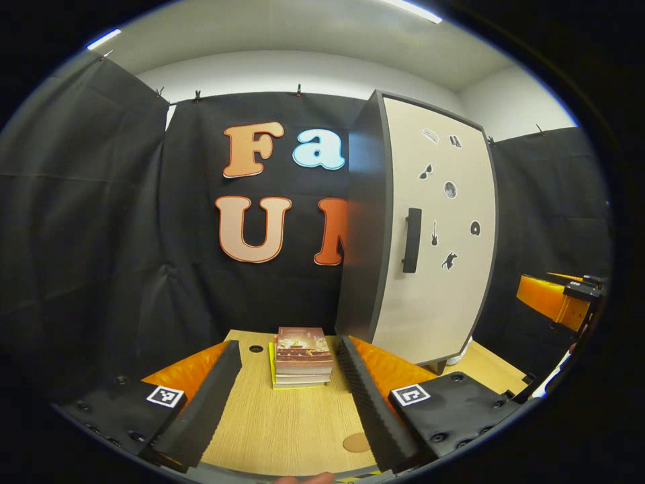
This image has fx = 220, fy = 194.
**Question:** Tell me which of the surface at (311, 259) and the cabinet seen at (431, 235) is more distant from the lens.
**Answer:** the surface at (311, 259)

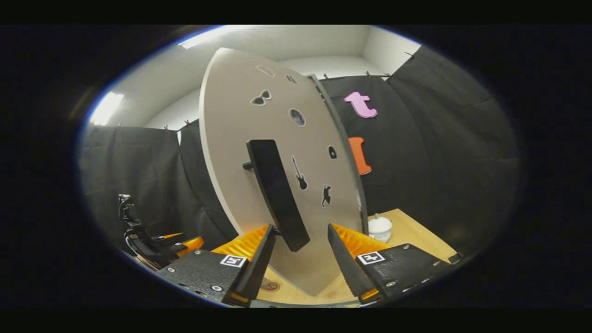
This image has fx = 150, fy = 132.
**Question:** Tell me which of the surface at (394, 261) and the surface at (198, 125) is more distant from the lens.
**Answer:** the surface at (198, 125)

